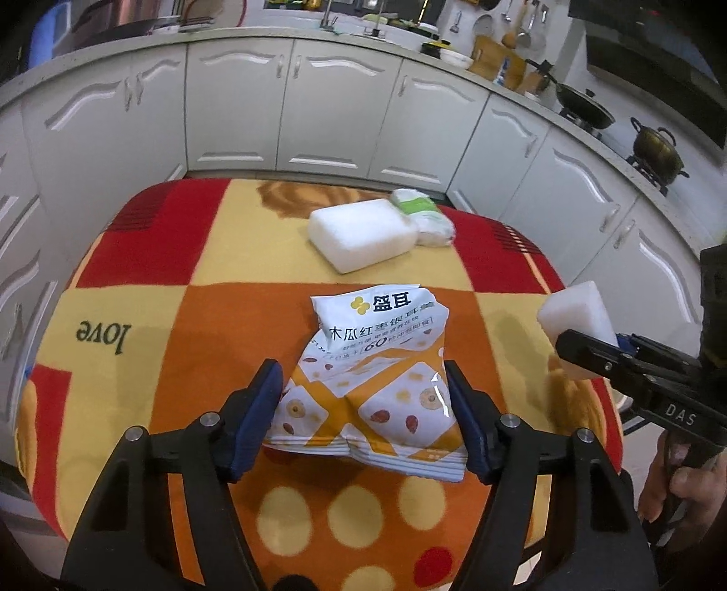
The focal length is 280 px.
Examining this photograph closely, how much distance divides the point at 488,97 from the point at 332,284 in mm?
1382

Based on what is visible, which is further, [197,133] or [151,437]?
[197,133]

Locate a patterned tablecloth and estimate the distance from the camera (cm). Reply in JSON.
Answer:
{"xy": [181, 318], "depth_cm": 17.2}

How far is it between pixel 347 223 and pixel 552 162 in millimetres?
958

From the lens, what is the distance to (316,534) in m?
0.108

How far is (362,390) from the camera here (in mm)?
97

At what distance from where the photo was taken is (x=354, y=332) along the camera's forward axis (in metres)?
0.146

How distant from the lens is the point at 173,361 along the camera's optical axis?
15.2 cm

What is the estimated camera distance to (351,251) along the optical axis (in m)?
0.211

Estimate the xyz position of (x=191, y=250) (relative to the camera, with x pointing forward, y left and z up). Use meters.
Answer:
(0.213, 0.148, 0.042)

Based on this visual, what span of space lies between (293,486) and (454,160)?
1.511m

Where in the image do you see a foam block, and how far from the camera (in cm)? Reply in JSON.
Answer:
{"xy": [575, 313], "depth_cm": 12.7}

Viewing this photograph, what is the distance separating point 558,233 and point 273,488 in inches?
39.85

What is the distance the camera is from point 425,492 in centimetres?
13.5

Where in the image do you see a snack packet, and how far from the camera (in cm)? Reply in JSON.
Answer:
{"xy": [377, 377], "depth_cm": 10.2}

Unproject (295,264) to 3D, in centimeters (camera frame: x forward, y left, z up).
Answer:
(22.8, 5.4, 2.8)

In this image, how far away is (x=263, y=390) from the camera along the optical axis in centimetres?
9.2

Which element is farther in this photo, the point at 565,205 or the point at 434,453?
the point at 565,205

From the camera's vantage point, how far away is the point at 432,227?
0.276 metres

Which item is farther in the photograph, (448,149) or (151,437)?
(448,149)

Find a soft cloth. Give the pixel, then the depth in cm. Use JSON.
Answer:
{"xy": [150, 318], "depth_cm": 16.4}
